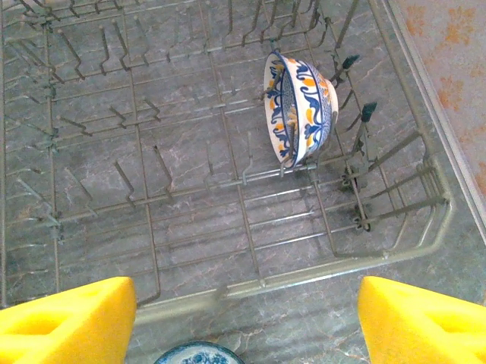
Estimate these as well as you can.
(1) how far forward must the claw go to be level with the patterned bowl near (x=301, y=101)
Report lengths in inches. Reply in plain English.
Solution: To be level with the patterned bowl near (x=301, y=101), the gripper must still advance 7.7in.
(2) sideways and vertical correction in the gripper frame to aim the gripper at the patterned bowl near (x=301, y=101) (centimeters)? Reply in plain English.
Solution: Aligning the claw with the patterned bowl near (x=301, y=101) in the tool frame takes 4.8cm to the right and 2.0cm up.
